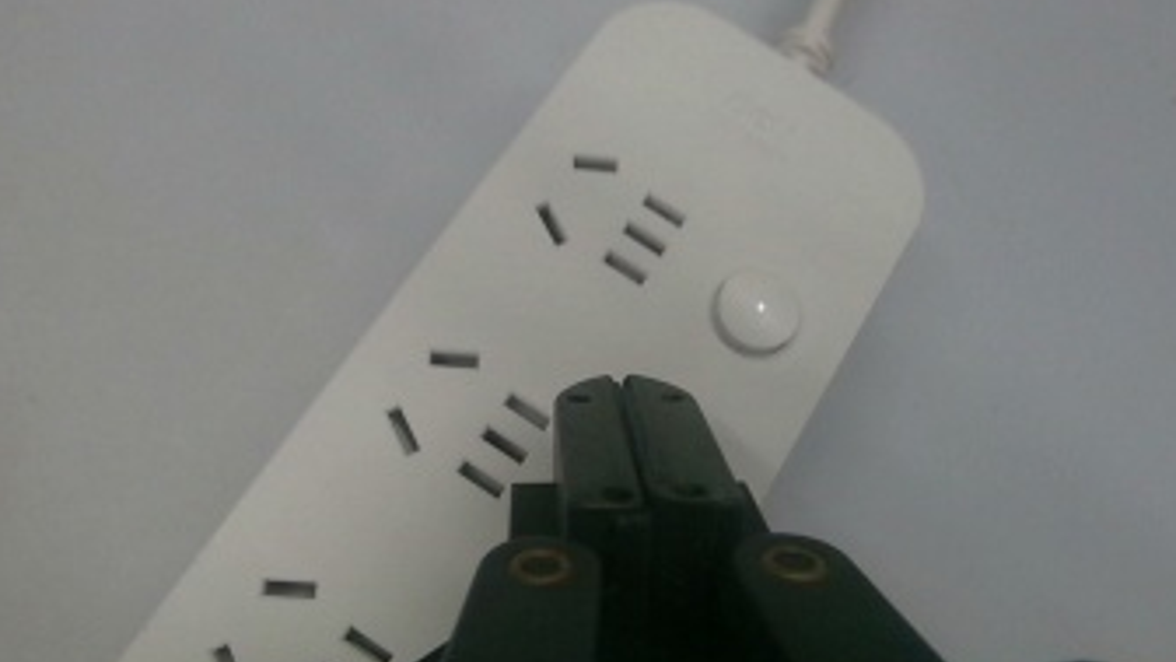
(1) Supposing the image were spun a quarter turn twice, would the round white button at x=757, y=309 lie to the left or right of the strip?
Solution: Left.
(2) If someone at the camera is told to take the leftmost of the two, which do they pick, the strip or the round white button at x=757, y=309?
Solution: The strip.
